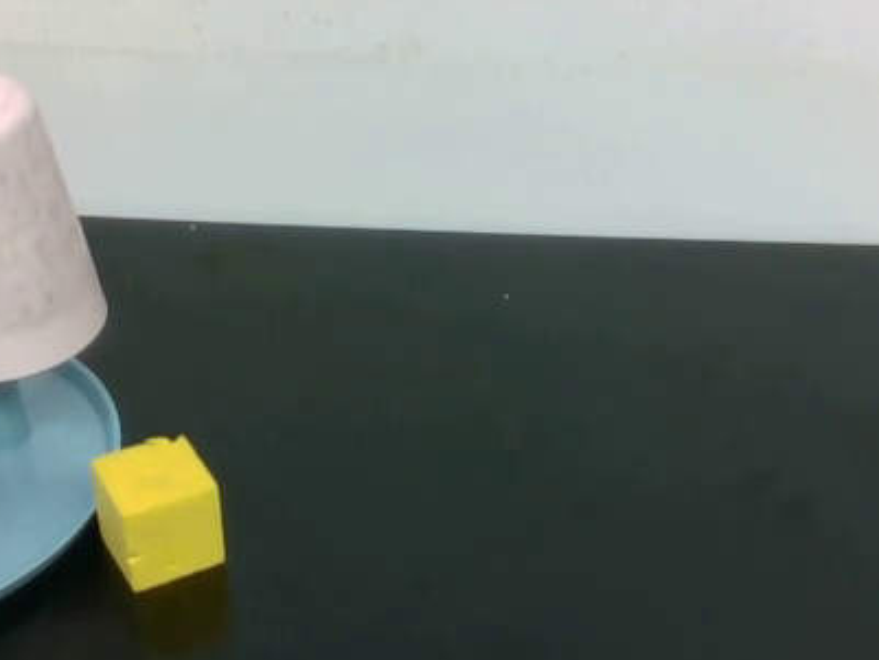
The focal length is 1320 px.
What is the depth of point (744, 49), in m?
0.500
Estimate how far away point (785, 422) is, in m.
0.457
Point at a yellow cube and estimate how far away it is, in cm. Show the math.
Position in the image: (154, 492)
Endpoints: (137, 446), (182, 575)
Size in pixels = √((182 − 137)² + (575 − 446)²) = 137 px
Real size ≈ 4.1 cm
Distance = focal length × real size ÷ size in pixels = 1320 × 4.1 ÷ 137 = 39.5 cm
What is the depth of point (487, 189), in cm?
54.4
